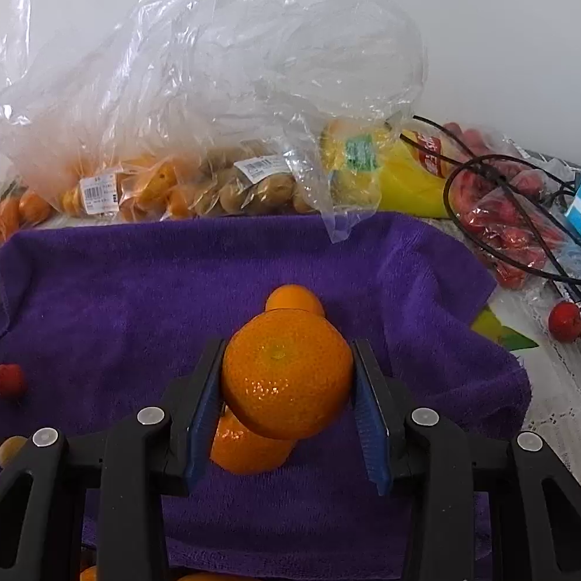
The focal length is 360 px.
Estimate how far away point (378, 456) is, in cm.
7.1
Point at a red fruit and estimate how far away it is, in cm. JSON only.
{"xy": [564, 322], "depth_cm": 17.7}
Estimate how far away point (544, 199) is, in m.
0.250
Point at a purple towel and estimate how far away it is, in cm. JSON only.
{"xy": [111, 311], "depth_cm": 22.5}
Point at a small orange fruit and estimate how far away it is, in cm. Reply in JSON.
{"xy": [286, 364], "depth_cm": 9.6}
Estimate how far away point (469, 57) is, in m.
0.310
